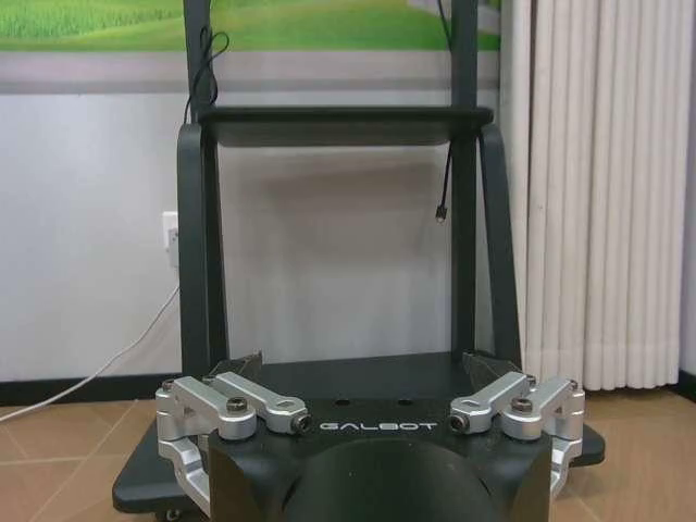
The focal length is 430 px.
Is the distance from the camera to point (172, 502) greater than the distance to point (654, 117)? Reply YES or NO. NO
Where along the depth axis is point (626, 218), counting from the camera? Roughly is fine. The camera's distance to point (626, 218) comes out to 87 centimetres.
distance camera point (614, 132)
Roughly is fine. The range from the camera to point (614, 132) is 85 centimetres.
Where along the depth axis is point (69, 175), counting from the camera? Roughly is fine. Point (69, 175) has a depth from the camera of 91 centimetres.
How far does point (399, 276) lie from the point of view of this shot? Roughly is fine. The z-distance from the camera to point (399, 276) is 100 centimetres.
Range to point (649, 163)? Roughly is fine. Point (649, 163) is at a depth of 86 centimetres.
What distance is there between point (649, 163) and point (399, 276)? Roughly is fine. Taking depth into account, point (649, 163) and point (399, 276) are 57 centimetres apart.
